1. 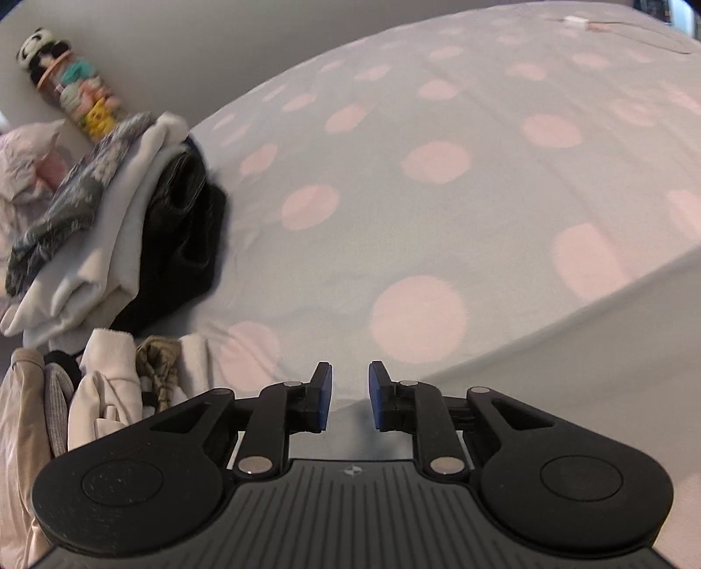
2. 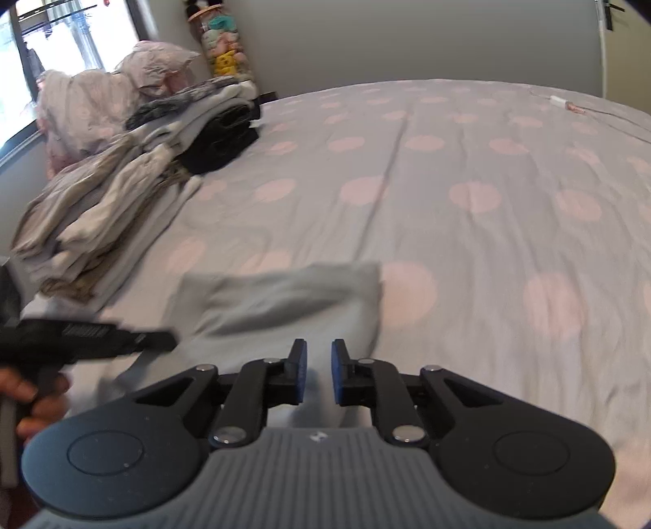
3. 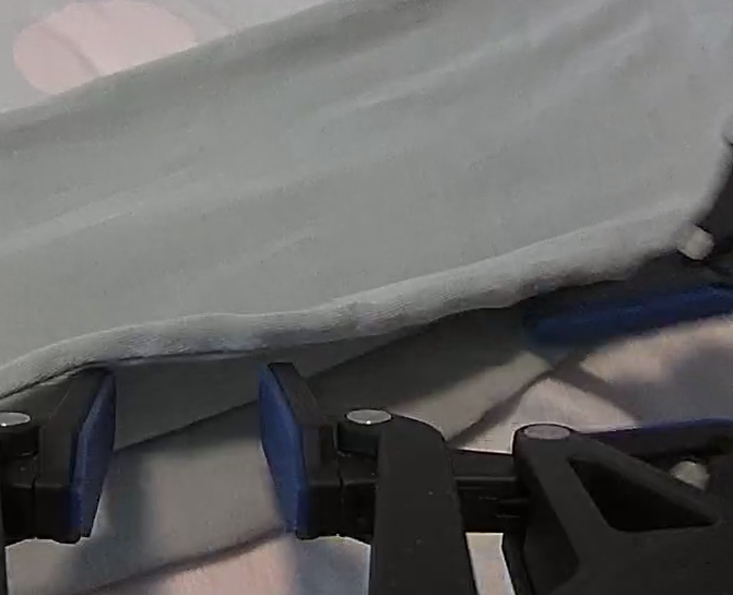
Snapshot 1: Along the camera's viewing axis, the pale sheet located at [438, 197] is 28.5cm out.
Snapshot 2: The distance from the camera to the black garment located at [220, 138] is 58.3cm.
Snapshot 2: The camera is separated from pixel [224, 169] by 59.0cm.
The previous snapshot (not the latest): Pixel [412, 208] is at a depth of 33.7cm.
